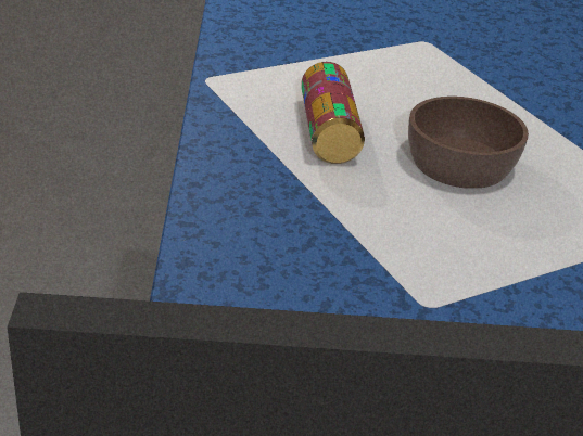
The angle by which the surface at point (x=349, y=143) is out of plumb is 0°.
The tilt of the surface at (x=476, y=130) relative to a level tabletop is 71°.
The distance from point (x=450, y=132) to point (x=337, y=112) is 148 mm.
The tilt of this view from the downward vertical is 55°.
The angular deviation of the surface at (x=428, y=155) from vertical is 10°.
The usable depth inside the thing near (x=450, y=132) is 41 mm.
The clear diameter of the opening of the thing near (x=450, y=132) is 110 mm.
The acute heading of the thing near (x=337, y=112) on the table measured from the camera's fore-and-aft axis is 8°.
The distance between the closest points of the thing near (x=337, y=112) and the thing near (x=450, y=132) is 47 mm.
